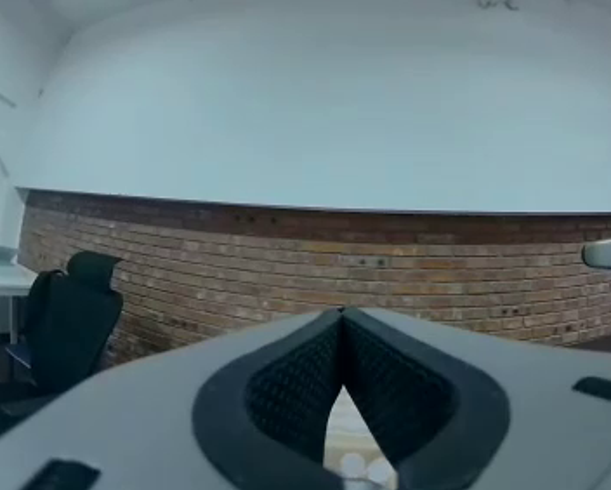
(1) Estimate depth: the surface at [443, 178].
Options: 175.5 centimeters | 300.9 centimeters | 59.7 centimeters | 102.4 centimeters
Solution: 102.4 centimeters
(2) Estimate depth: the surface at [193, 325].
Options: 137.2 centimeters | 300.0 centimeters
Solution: 137.2 centimeters
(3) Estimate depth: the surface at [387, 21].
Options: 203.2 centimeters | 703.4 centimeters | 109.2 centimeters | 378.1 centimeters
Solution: 109.2 centimeters
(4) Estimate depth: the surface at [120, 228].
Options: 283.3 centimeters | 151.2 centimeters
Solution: 151.2 centimeters
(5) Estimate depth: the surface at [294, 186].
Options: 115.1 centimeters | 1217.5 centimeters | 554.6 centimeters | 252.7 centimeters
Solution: 115.1 centimeters
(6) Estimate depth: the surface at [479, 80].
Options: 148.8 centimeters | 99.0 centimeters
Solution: 99.0 centimeters
